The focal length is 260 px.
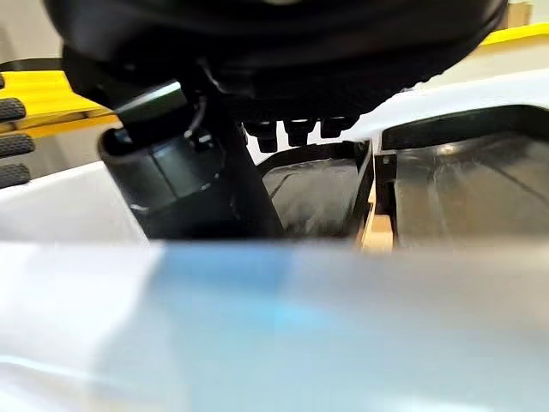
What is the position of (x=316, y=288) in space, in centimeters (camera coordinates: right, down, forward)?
(0.8, 1.4, 4.9)

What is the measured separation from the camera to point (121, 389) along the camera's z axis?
0.147ft

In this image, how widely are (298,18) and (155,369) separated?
0.061 m

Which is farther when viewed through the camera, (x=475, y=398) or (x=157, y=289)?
(x=157, y=289)

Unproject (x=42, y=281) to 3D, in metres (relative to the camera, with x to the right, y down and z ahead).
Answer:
(-0.082, 0.024, 0.092)

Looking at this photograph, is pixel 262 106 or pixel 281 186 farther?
pixel 281 186

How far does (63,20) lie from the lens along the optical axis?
3.6 cm

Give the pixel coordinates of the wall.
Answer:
(274, 318)

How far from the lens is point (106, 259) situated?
74 millimetres

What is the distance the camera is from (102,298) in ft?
0.214

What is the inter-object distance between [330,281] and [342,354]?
13 mm

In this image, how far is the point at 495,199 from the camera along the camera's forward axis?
0.149 metres

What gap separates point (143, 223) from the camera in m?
0.062

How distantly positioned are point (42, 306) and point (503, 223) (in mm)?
206

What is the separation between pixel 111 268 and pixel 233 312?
0.138 feet

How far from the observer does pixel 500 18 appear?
42 mm

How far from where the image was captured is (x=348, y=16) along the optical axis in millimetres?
38
